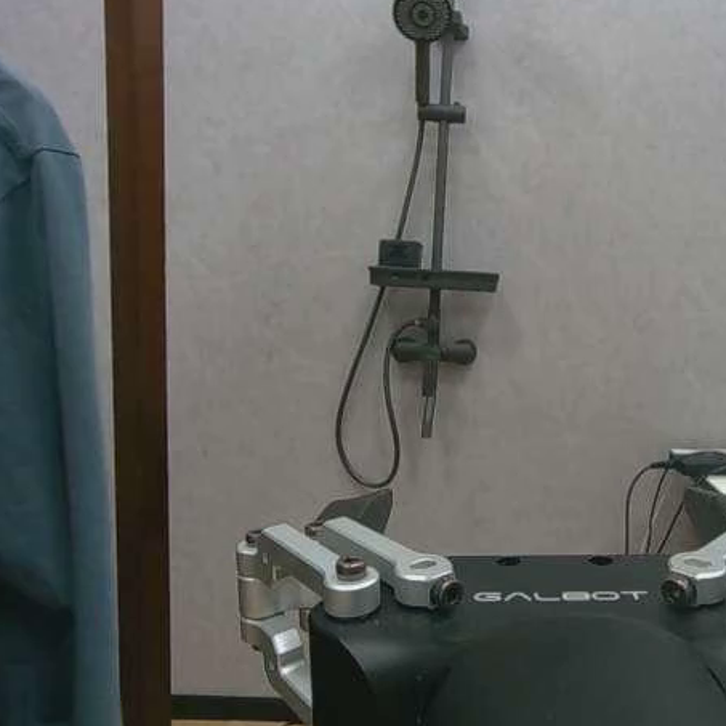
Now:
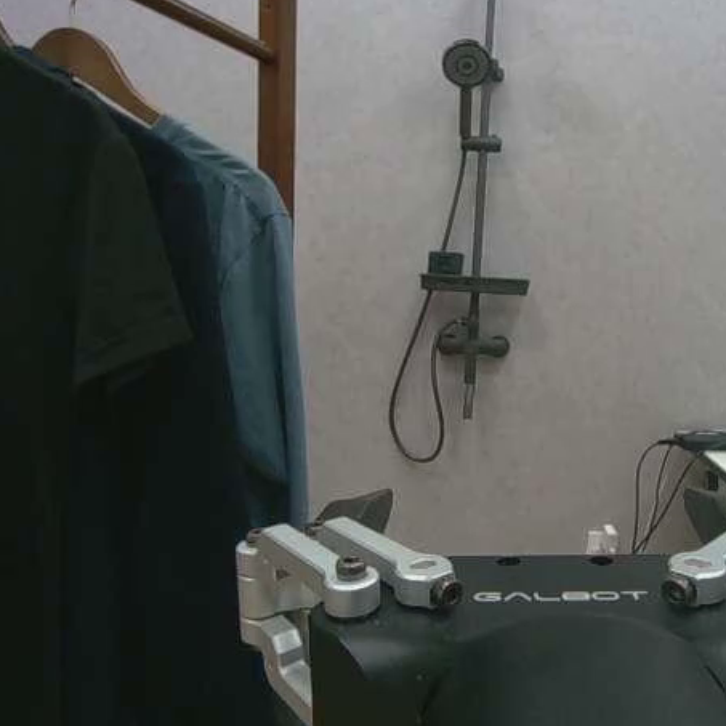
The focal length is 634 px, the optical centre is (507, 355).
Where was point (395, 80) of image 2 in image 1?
[339, 38]
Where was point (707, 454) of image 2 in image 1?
[710, 480]
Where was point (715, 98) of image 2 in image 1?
[714, 64]
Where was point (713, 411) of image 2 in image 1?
[711, 425]
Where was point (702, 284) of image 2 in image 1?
[699, 279]
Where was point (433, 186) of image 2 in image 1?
[386, 164]
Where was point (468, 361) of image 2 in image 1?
[428, 369]
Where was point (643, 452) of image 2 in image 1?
[634, 477]
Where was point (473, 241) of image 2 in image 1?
[433, 228]
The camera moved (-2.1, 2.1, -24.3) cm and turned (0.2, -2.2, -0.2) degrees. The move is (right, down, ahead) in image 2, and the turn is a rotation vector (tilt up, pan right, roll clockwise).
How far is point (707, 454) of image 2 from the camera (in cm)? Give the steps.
In image 1: (710, 480)
Lens distortion: small
Corrected for the turn = (710, 480) rotated by (-0.2, 2.2, 0.2) degrees = (737, 485)
Parallax in y = 485 - 454 = 31 px
Pixels from centre = 485 - 355 = 130 px
Depth = (focal length * move down - pixels from centre * move ahead) / parallax = (634 * 2.1 - 130 * (-24.3)) / 31 = (1331.4 - (-3159)) / 31 = 4490.4 / 31 = 144.9 cm
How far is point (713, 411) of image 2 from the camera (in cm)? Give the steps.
In image 1: (711, 425)
Lens distortion: small
Corrected for the turn = (711, 425) rotated by (-0.2, 2.2, 0.2) degrees = (738, 429)
Parallax in x = 738 - 713 = 25 px
Pixels from centre = 738 - 507 = 231 px
Depth = (focal length * move right - pixels from centre * move ahead) / parallax = (634 * (-2.1) - 231 * (-24.3)) / 25 = (-1331.4 - (-5613.3)) / 25 = 4281.9 / 25 = 171.3 cm
